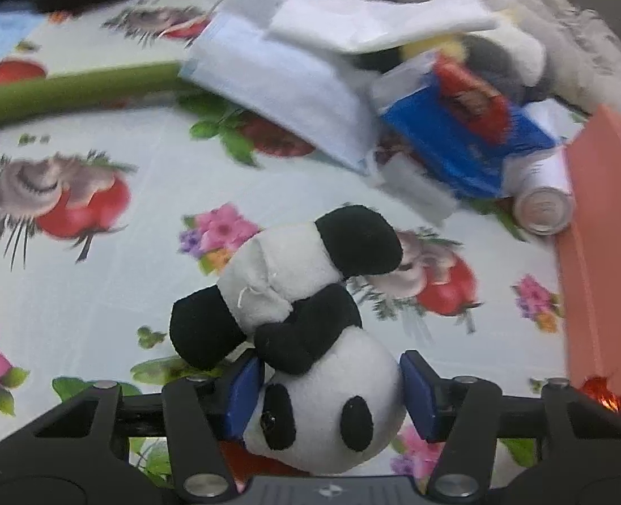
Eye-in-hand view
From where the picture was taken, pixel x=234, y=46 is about 29.3 cm away.
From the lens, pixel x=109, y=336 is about 19.9 cm away.
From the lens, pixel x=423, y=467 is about 20.4 cm away.
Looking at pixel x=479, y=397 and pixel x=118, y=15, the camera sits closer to pixel x=479, y=397.
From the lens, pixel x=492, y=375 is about 25.4 cm away.
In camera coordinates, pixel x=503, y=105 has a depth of 29.1 cm.
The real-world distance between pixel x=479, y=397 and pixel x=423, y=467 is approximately 14.3 cm.
